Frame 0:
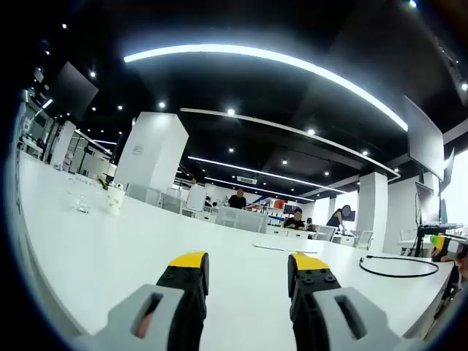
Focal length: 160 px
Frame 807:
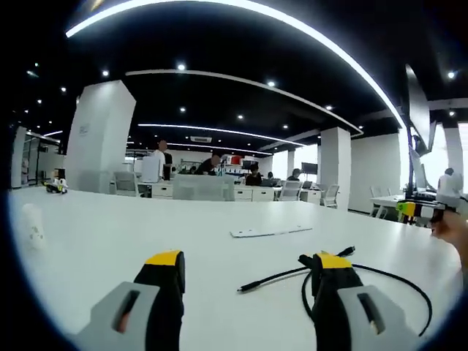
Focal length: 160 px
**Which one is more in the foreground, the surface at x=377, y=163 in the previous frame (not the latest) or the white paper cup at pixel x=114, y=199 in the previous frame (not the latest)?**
the white paper cup at pixel x=114, y=199 in the previous frame (not the latest)

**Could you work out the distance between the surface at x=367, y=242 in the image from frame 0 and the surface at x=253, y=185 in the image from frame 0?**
4.17 meters

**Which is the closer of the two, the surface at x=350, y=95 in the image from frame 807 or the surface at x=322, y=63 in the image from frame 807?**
the surface at x=322, y=63 in the image from frame 807

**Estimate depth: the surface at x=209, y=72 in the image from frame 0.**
2.13 meters

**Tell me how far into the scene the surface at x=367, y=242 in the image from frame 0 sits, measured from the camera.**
2.45 meters

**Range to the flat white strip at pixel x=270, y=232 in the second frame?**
0.46 meters

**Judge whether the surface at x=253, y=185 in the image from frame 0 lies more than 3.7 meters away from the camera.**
yep

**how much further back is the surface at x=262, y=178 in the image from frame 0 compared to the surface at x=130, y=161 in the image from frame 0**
3.11 meters

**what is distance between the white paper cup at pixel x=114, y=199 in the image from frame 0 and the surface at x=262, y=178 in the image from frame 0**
5.36 meters

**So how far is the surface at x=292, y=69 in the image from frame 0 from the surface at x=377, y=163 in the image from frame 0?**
3.17 meters

